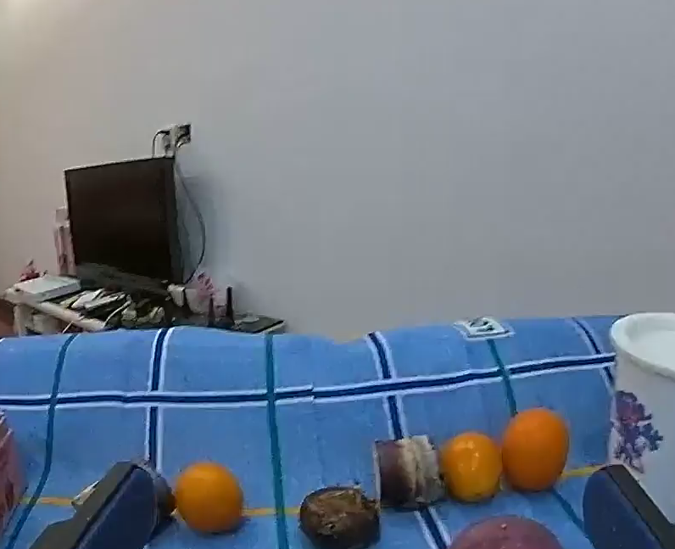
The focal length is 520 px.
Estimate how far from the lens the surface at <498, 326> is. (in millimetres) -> 367 mm
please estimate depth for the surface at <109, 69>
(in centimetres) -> 202.6 cm
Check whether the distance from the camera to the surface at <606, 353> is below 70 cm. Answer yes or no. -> Yes
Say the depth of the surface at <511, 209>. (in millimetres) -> 1184 mm
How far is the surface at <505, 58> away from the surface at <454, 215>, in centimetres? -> 41.2 cm
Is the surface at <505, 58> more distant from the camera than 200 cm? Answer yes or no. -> No
